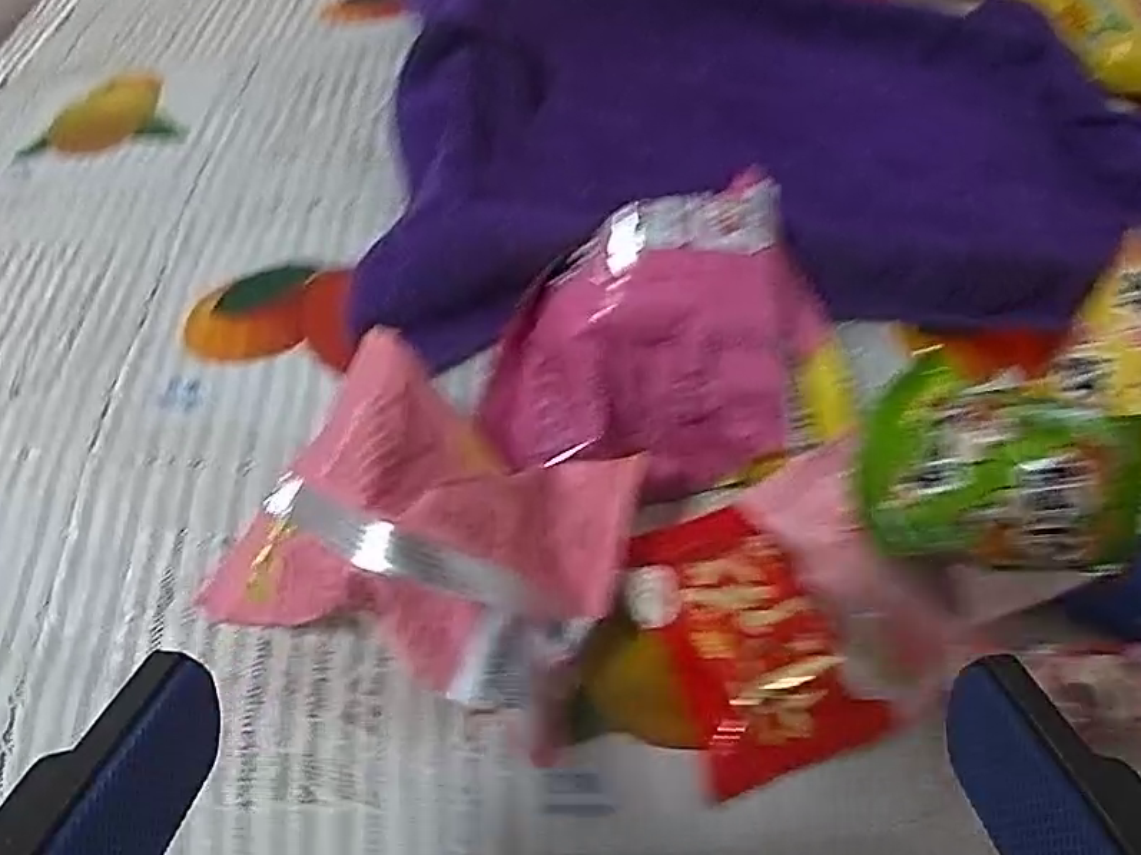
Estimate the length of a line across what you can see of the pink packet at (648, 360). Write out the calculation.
Physical size: about 7.5 cm
Opposite edges: (599, 232), (698, 490)
Apparent size = sqrt((698 - 599)^2 + (490 - 232)^2) = 276 px
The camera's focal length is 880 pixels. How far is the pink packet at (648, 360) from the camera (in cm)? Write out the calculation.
Depth = focal length * physical size / apparent size = 880 * 7.5 / 276 = 23.9 cm
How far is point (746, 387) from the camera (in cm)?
23.3
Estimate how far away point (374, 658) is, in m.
0.215
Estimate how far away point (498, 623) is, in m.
0.189
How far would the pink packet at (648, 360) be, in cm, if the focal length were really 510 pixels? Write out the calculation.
Depth = focal length * physical size / apparent size = 510 * 7.5 / 276 = 13.9 cm
